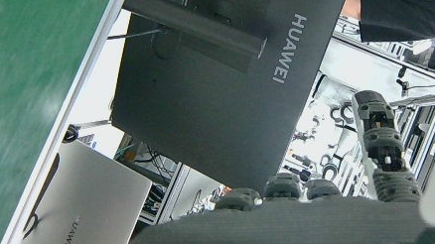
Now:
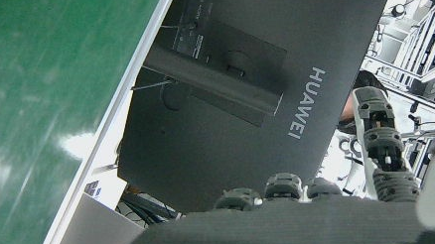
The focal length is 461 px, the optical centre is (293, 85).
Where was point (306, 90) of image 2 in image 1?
[289, 36]
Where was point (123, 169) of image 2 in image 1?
[117, 122]
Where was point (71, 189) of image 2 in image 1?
[71, 91]
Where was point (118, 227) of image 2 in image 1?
[116, 173]
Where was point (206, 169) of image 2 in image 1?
[195, 114]
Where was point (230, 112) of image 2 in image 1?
[218, 59]
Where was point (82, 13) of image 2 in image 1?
out of view
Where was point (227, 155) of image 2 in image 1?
[216, 100]
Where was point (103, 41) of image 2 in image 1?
out of view
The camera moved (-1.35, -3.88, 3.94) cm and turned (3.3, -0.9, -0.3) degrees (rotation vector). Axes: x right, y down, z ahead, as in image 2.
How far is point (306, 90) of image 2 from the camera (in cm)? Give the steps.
Match in image 1: (289, 36)
Lens distortion: small
Without the rotation = (289, 36) rotated by (-3.3, 0.9, 0.3) degrees = (296, 63)
Shift in y = 63 - 90 = -27 px
Pixels from centre = 63 - 85 = -22 px
Depth = (focal length · move down - pixels from centre · move ahead) / shift = (461 · (-3.88) - (-22) · 3.94) / (-27) = (-1788.68 - (-86.68)) / (-27) = -1702 / (-27) = 63.0 cm
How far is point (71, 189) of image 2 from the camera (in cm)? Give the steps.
Match in image 1: (71, 91)
Lens distortion: small
Without the rotation = (71, 91) rotated by (-3.3, 0.9, 0.3) degrees = (79, 116)
Shift in y = 116 - 189 = -73 px
Pixels from centre = 116 - 85 = 31 px
Depth = (focal length · move down - pixels from centre · move ahead) / shift = (461 · (-3.88) - 31 · 3.94) / (-73) = (-1788.68 - 122.14) / (-73) = -1910.82 / (-73) = 26.2 cm
